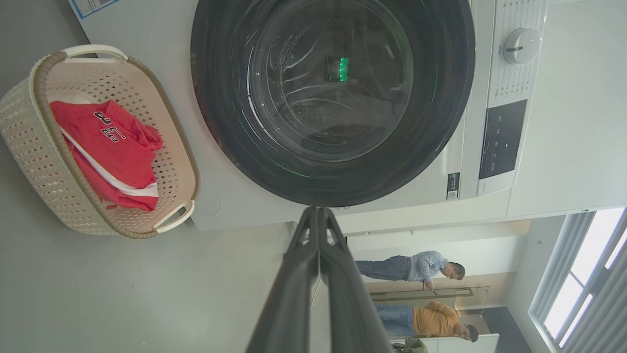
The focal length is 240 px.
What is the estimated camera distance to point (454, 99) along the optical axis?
1.328 feet

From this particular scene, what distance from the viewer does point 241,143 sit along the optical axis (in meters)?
0.474

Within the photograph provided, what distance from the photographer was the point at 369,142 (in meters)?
0.477

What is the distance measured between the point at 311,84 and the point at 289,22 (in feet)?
0.370

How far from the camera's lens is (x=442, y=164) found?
0.494 metres

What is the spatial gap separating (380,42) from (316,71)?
5.02 inches

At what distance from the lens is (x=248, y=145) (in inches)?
18.84

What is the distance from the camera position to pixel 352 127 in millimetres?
493

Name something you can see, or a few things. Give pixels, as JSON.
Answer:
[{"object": "round white knob", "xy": [521, 45]}]

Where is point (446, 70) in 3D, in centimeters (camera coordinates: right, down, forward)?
(22.0, -19.5, 39.0)

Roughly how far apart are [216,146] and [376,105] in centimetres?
35.1

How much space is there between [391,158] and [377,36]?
0.728ft

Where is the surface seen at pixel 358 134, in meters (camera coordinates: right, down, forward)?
(0.090, -0.109, 0.489)

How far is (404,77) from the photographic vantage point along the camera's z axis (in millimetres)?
435

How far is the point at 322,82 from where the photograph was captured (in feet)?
1.550
